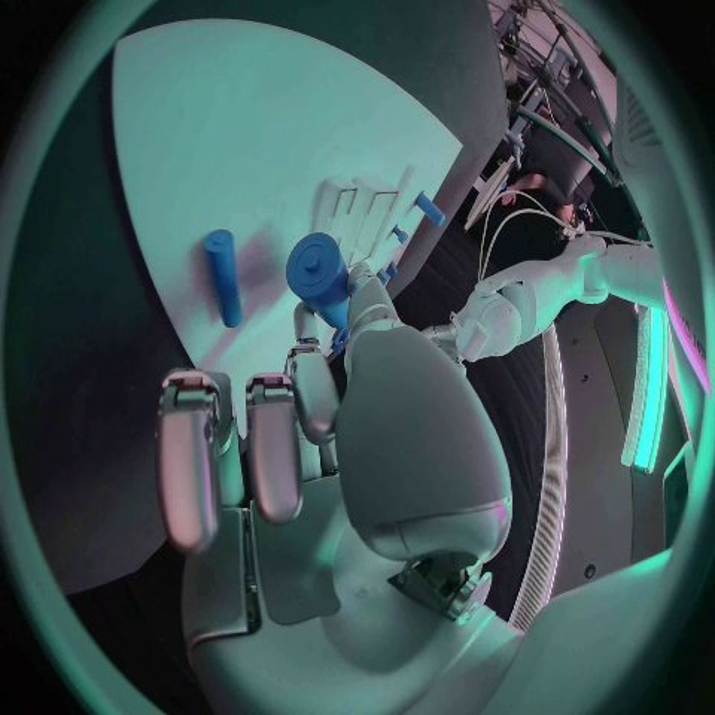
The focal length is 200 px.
Q: What's the depth to the loose blue rod located at 222,276 (mm)?
A: 84
Q: Camera-to-spot at 183,250 range (mm)?
A: 69
Q: Determine the distance from the loose blue rod located at 222,276 to the spot at 183,250. Report lengths in mm.
A: 22
